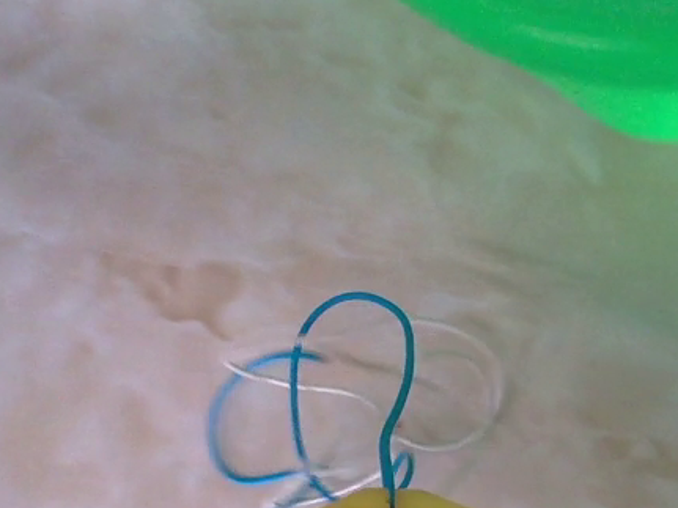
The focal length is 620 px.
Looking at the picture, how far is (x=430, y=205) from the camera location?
205 mm

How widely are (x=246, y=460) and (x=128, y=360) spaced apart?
0.220ft

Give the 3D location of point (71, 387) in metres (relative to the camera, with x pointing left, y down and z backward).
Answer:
(0.105, 0.053, -0.248)

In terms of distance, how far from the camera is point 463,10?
108mm

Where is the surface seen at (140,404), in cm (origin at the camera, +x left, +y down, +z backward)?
(7.3, 5.6, -23.0)

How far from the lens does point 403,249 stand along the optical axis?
204 mm

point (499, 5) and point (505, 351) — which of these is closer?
point (499, 5)

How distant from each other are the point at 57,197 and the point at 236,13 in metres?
0.115

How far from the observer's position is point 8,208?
0.995 feet

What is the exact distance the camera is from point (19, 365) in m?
0.265

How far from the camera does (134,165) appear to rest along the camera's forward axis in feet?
0.900

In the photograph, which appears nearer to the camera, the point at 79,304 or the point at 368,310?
the point at 368,310

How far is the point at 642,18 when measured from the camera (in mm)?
92

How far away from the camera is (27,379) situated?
260mm

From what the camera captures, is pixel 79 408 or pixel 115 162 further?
pixel 115 162

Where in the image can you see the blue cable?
(408, 362)

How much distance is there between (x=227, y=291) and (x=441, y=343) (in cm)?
8.5

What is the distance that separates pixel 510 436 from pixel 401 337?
0.148 ft
